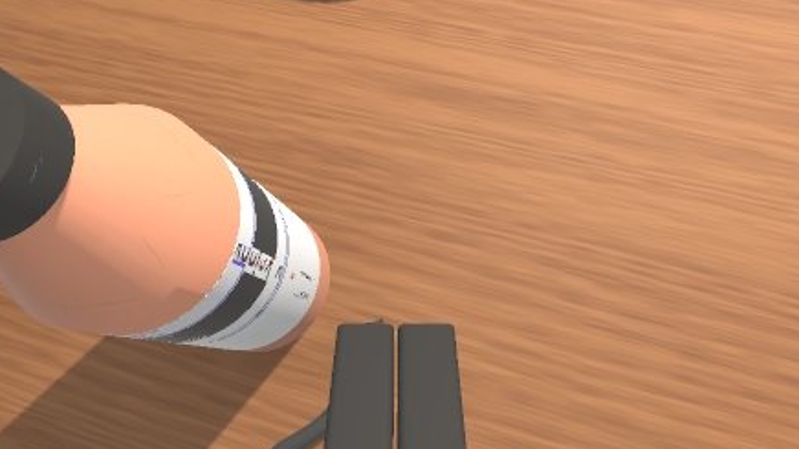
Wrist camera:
Prompt: would 68 mm of forward travel leave the gripper short of pixel column 528, row 187
Return a boolean.
Response: True

Prompt: would 50 mm of forward travel leave the gripper short of pixel column 777, row 418
Return a boolean.
Response: False

Prompt: How far are the gripper fingertips from the bottle?
Response: About 67 mm from the bottle.

Prompt: You're looking through the wrist camera. How would you move to aim straight at pixel column 777, row 418?
Response: Move the gripper 125 mm right and 75 mm down.

